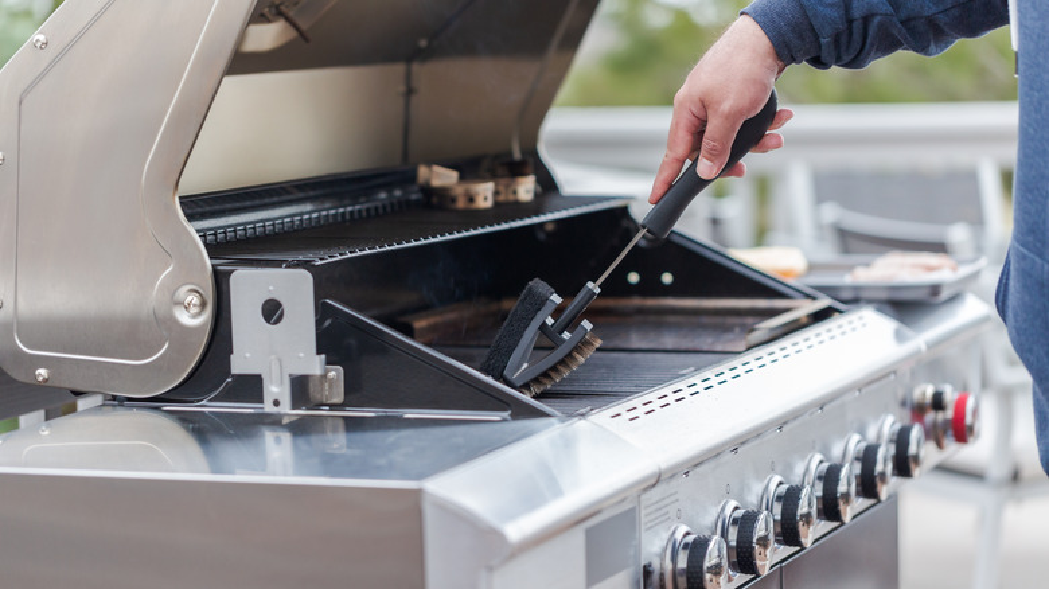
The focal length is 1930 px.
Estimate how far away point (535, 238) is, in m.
2.539
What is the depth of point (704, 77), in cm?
213.7
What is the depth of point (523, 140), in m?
2.748
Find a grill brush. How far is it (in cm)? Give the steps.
Location: (548, 300)
Edge pixels: (502, 378), (776, 104)
Span in pixels = sqrt((776 - 502)^2 + (378 - 104)^2) = 387 px
Physical span: about 41.6 cm
Depth = focal length * physical span / span in pixels = 1930 * 41.6 / 387 = 207.5 cm
